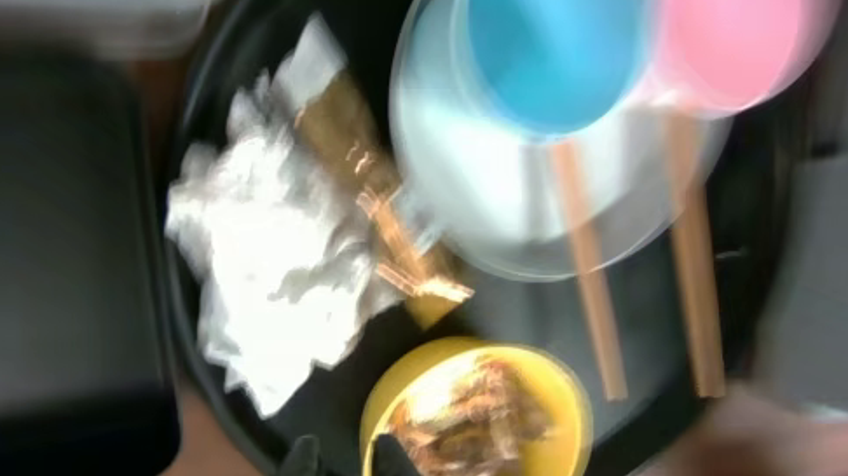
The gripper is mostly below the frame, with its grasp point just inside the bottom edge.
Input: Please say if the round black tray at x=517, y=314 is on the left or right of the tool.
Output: right
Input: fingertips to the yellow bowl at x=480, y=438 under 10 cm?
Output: no
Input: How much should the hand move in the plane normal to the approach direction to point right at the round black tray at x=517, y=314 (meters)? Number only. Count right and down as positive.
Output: (0.095, 0.097)
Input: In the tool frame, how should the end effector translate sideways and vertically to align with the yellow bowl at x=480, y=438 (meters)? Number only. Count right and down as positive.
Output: (0.071, 0.149)
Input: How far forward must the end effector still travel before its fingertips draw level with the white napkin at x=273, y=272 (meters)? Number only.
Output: 0.155
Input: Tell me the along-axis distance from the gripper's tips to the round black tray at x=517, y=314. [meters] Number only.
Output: 0.209
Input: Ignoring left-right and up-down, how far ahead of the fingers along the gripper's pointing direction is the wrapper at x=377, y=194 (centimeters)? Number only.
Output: 16.6
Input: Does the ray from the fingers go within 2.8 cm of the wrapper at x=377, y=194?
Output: yes
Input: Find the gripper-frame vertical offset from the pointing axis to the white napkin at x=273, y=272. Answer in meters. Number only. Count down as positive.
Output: 0.043
